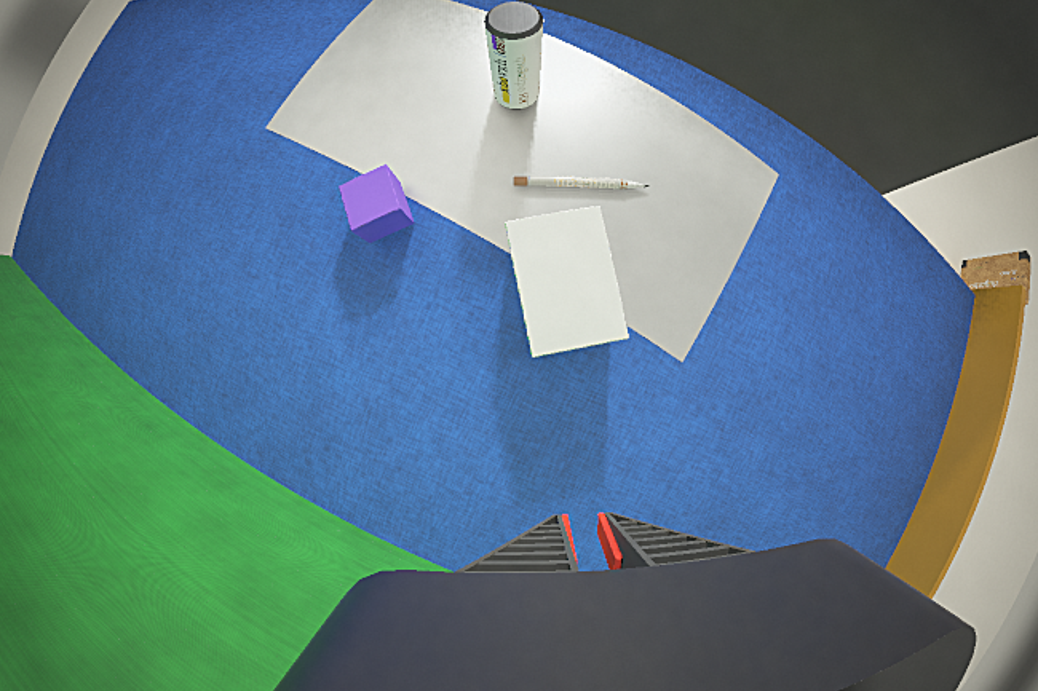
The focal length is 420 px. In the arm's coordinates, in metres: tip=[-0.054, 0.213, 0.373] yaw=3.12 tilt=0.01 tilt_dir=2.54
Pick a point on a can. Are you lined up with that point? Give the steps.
Can: at (515, 53)
Where the gripper would land: (545, 402)
Gap right in the picture ≈ -0.024 m
Gap up in the picture ≈ 0.331 m
Picture right, in the arm's axes = (cos(yaw), sin(yaw)) = (cos(3.12), sin(3.12)) = (-1.000, 0.022)
Picture up, in the arm's axes = (-sin(yaw), cos(yaw)) = (-0.022, -1.000)
Move = gap right × picture right + gap up × picture up = -0.024 × (-1.000, 0.022) + 0.331 × (-0.022, -1.000) = (0.017, -0.332) m
Goal = tip + move = (-0.054, 0.213) + (0.017, -0.332) = (-0.037, -0.119) m
Length of the move = √(0.017² + (-0.332)²) = 0.332 m
Lined up (within 0.02 m)? 0.332 ≥ 0.02, so no
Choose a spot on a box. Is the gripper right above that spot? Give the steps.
Box: at (566, 281)
Where the gripper would land: (545, 402)
Gap right in the picture ≈ 0.017 m
Gap up in the picture ≈ 0.112 m
Picture right, in the arm's axes = (cos(yaw), sin(yaw)) = (cos(3.12), sin(3.12)) = (-1.000, 0.022)
Picture up, in the arm's axes = (-sin(yaw), cos(yaw)) = (-0.022, -1.000)
Move = gap right × picture right + gap up × picture up = 0.017 × (-1.000, 0.022) + 0.112 × (-0.022, -1.000) = (-0.019, -0.112) m
Goal = tip + move = (-0.054, 0.213) + (-0.019, -0.112) = (-0.073, 0.101) m
Length of the move = √((-0.019)² + (-0.112)²) = 0.114 m
Lined up (within 0.02 m)? 0.114 ≥ 0.02, so no
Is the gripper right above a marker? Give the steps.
Marker: at (574, 182)
Where the gripper would land: (545, 402)
Gap right in the picture ≈ 0.035 m
Gap up in the picture ≈ 0.233 m
Picture right, in the arm's axes = (cos(yaw), sin(yaw)) = (cos(3.12), sin(3.12)) = (-1.000, 0.022)
Picture up, in the arm's axes = (-sin(yaw), cos(yaw)) = (-0.022, -1.000)
Move = gap right × picture right + gap up × picture up = 0.035 × (-1.000, 0.022) + 0.233 × (-0.022, -1.000) = (-0.040, -0.232) m
Goal = tip + move = (-0.054, 0.213) + (-0.040, -0.232) = (-0.094, -0.019) m
Length of the move = √((-0.040)² + (-0.232)²) = 0.235 m
Lined up (within 0.02 m)? 0.235 ≥ 0.02, so no
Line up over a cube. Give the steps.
Cube: at (376, 205)
Where the gripper would land: (545, 402)
Gap right in the picture ≈ -0.161 m
Gap up in the picture ≈ 0.202 m
Picture right, in the arm's axes = (cos(yaw), sin(yaw)) = (cos(3.12), sin(3.12)) = (-1.000, 0.022)
Picture up, in the arm's axes = (-sin(yaw), cos(yaw)) = (-0.022, -1.000)
Move = gap right × picture right + gap up × picture up = -0.161 × (-1.000, 0.022) + 0.202 × (-0.022, -1.000) = (0.157, -0.206) m
Goal = tip + move = (-0.054, 0.213) + (0.157, -0.206) = (0.103, 0.007) m
Length of the move = √(0.157² + (-0.206)²) = 0.259 m
Lined up before the move (within 0.02 m)? 0.259 ≥ 0.02, so no
